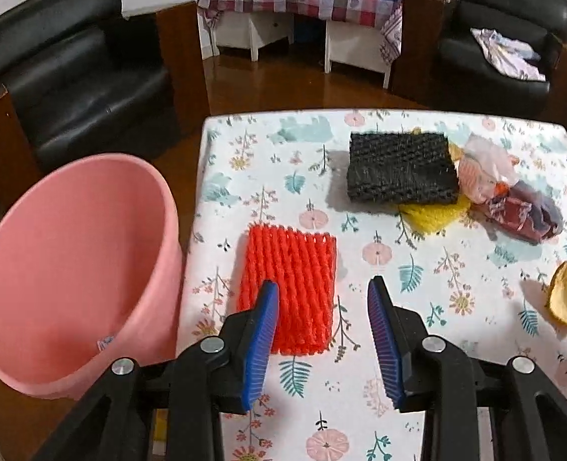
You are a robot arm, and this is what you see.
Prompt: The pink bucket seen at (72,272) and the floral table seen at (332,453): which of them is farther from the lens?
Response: pink bucket

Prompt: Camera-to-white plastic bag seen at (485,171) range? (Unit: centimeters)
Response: 19.5

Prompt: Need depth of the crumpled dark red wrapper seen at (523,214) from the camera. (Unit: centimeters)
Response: 20.0

